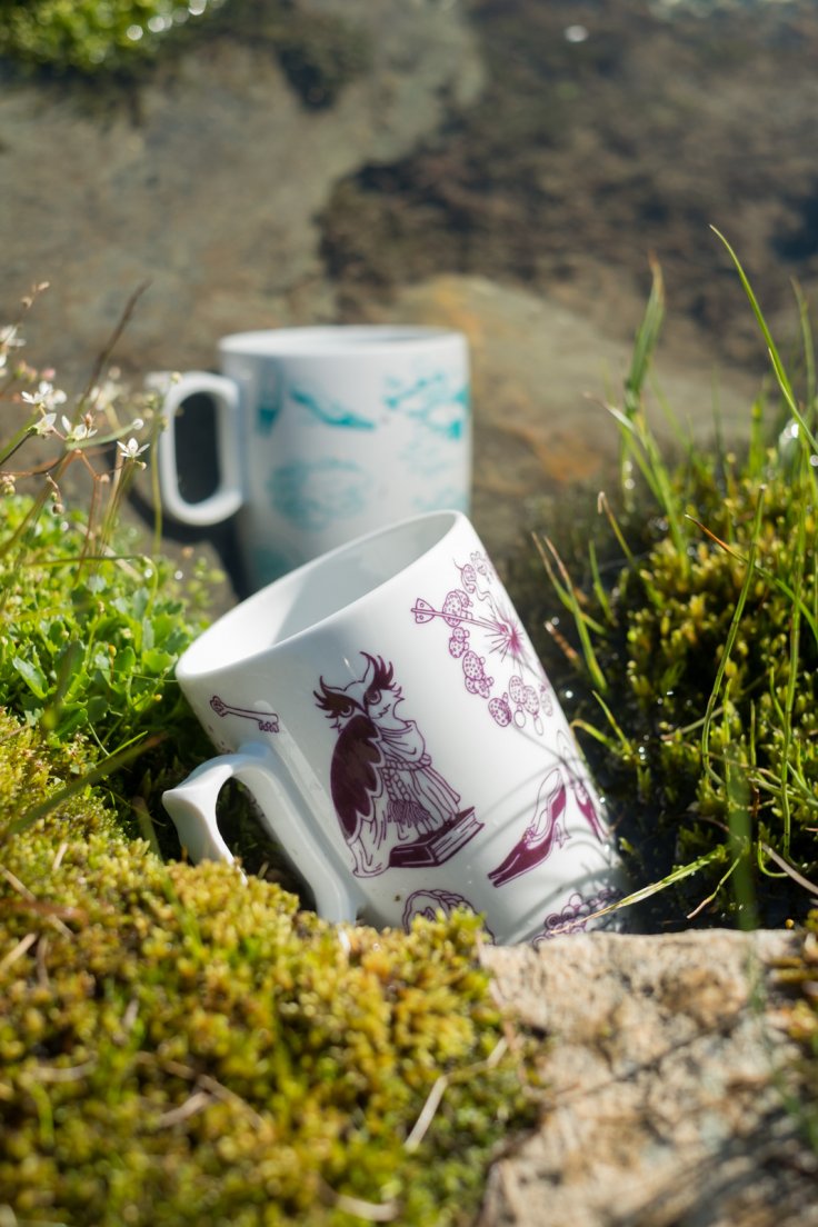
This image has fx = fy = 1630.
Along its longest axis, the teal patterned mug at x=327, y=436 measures 10.5 centimeters.
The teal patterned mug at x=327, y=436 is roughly 7.1 centimeters across.
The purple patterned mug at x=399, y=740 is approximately 8.1 centimeters in width.
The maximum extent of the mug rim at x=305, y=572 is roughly 8.8 centimeters.
